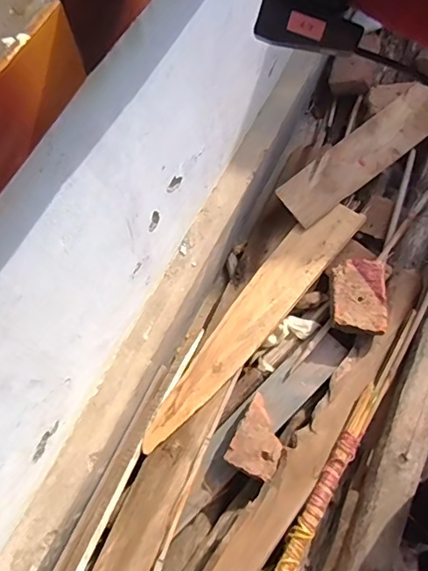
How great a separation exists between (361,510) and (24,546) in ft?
1.938

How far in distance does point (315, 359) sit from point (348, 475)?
0.803 feet

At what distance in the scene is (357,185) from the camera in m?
1.174

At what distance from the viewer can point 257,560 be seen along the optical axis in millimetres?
926

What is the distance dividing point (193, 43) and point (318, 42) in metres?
0.428

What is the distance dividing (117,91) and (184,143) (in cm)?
27.5

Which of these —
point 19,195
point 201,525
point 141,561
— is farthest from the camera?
point 201,525

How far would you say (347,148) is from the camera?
120.7 centimetres

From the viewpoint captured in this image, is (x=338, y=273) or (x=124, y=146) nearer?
(x=124, y=146)

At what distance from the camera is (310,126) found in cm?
138.5

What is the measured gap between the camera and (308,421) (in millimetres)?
1002

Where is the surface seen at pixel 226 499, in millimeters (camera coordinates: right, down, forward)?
(28, 431, 1040)

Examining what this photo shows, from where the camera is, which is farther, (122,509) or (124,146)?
(122,509)

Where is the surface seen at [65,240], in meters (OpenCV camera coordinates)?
(-0.175, -0.055, 0.597)

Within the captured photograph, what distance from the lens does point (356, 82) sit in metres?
1.301

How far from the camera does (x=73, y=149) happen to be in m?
0.523

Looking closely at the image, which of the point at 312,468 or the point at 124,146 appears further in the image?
the point at 312,468

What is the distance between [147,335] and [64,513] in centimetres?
32.9

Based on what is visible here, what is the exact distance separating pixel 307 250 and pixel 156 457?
54.6cm

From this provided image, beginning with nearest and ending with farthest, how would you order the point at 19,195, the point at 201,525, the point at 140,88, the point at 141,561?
the point at 19,195
the point at 140,88
the point at 141,561
the point at 201,525

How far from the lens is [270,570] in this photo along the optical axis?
3.077 feet

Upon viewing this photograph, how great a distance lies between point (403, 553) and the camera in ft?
3.618

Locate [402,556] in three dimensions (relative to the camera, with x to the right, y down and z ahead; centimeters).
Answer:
(41.5, 59.1, 110.5)
